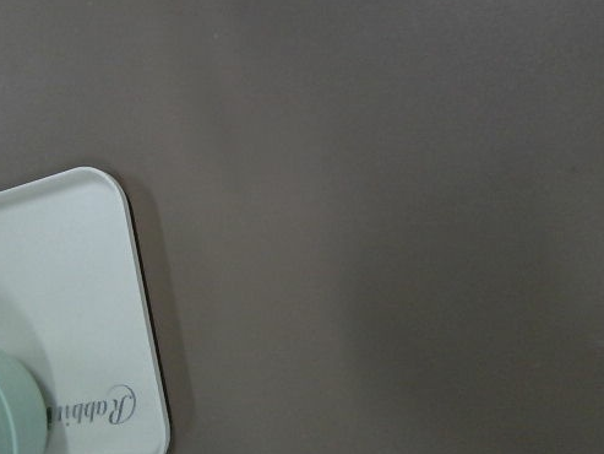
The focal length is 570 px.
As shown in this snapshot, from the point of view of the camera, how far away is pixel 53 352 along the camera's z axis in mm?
424

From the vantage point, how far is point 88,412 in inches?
16.35

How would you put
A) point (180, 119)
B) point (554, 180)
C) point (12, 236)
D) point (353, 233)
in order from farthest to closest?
point (12, 236)
point (180, 119)
point (353, 233)
point (554, 180)

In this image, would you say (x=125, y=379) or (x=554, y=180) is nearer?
(x=554, y=180)

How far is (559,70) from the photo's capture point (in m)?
0.303

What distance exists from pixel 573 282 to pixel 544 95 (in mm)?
102

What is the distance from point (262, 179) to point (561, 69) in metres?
0.184

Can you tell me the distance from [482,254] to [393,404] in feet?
0.339

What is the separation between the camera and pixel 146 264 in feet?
1.297

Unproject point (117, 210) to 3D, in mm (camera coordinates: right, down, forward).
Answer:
(-131, -12, 400)

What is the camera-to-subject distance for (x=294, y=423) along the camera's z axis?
36.3 centimetres

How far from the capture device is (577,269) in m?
0.304

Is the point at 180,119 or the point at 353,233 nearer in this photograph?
the point at 353,233

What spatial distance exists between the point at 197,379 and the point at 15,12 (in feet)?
1.006

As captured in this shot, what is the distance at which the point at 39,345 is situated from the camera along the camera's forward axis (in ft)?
1.405

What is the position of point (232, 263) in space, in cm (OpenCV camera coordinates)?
(-4.6, 2.4, 37.3)

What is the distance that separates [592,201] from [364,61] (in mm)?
149

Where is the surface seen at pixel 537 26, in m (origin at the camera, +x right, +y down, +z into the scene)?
(0.128, -0.109, 0.305)

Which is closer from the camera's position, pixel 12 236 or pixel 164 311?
pixel 164 311

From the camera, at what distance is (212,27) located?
14.60 inches

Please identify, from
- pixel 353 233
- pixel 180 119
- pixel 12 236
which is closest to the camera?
pixel 353 233

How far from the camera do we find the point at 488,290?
1.049ft

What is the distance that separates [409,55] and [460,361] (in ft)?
0.587
